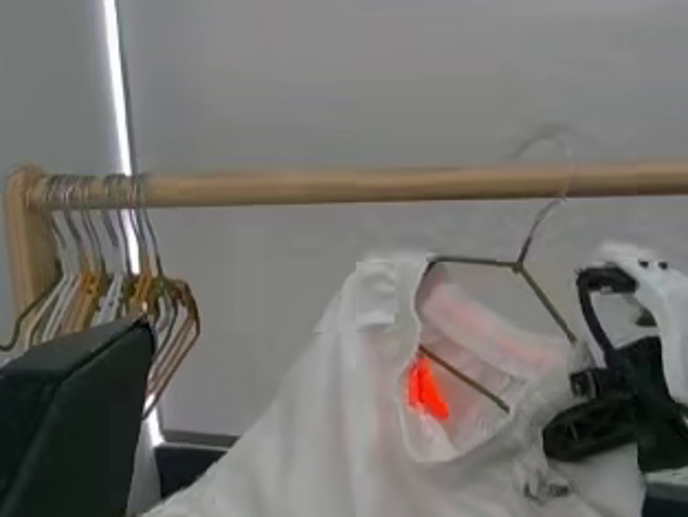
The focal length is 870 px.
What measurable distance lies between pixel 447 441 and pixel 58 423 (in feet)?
1.544

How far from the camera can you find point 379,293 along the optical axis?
1.876 ft

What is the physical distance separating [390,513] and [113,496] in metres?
0.471

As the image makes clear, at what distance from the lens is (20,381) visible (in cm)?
7.8

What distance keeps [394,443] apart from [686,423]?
19.3 cm

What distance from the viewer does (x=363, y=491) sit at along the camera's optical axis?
0.541m

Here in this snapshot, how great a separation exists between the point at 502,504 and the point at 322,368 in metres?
0.145

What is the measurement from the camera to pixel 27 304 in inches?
30.48

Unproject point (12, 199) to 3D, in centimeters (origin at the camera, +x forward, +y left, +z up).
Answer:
(77.2, 29.1, 5.2)

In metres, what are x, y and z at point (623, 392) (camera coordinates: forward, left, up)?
(0.426, -0.137, -0.066)

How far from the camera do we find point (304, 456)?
1.860 ft

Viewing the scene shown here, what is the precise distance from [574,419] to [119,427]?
0.391m

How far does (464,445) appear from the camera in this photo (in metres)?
0.522

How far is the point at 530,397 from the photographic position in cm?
48.5

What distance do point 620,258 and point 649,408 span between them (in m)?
0.075

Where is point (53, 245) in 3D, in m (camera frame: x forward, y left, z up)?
(0.782, 0.258, 0.011)

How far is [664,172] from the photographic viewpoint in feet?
2.062

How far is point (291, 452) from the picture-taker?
0.573 m
